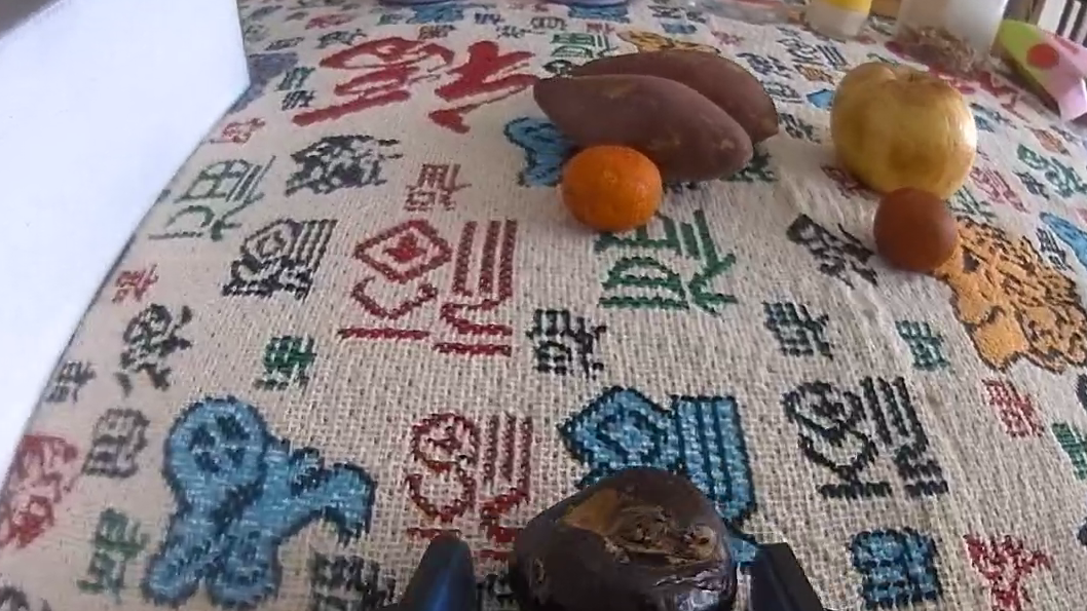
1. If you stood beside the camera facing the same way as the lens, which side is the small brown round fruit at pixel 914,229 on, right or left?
right
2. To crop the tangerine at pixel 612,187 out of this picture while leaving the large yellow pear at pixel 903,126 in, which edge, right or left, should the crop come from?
left
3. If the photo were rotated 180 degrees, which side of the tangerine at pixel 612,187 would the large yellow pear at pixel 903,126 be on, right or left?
left
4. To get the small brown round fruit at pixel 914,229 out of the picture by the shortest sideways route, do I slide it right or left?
right
